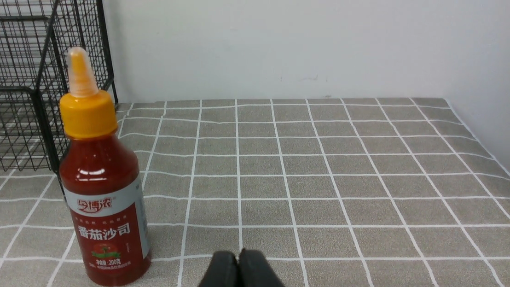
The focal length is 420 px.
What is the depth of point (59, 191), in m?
0.42
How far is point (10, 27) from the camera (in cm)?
53.4
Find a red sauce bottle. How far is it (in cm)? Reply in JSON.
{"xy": [99, 169], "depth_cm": 27.3}
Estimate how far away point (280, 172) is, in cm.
45.1
